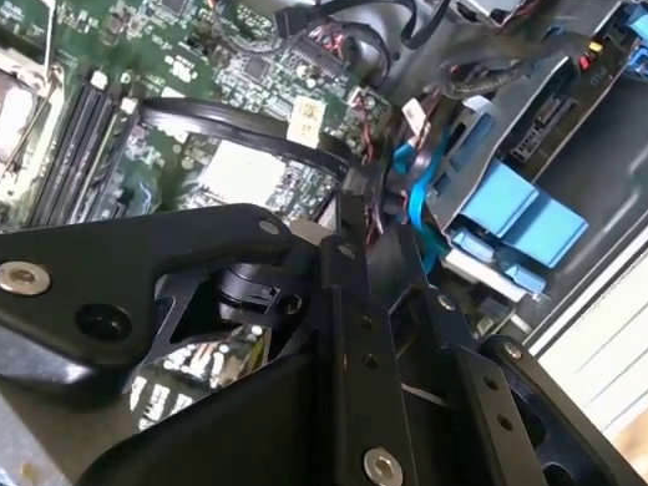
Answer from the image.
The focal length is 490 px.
Q1. Quick one: the surface at (279, 26) nearer the lens than the surface at (269, 454)? Return a boolean.
A1. false

Q2. Depth to the surface at (380, 263), please.
A2. Roughly 144 mm.

Q3. Tell me the distance between the camera and the surface at (185, 247).
A3. Its depth is about 90 mm.

Q4. Please compute the straight-line distance between the surface at (380, 263) and the surface at (279, 26).
A4. About 187 mm, straight-line.

Q5. Say which is more distant from the camera: the surface at (505, 111) or the surface at (5, 444).
A5. That would be the surface at (505, 111).

Q6. please estimate depth for the surface at (327, 122)
A6. That's 326 mm.

